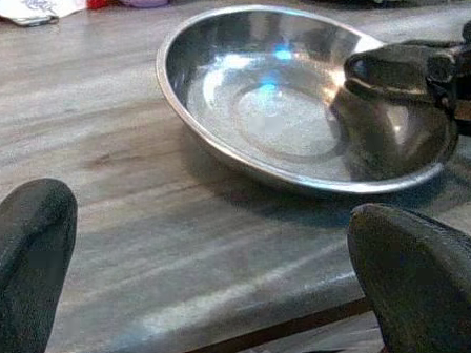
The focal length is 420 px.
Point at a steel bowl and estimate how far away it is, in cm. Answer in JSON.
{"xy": [251, 76], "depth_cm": 27.6}
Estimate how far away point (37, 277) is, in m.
0.076
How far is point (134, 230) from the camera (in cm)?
18.8
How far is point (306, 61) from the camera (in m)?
0.280
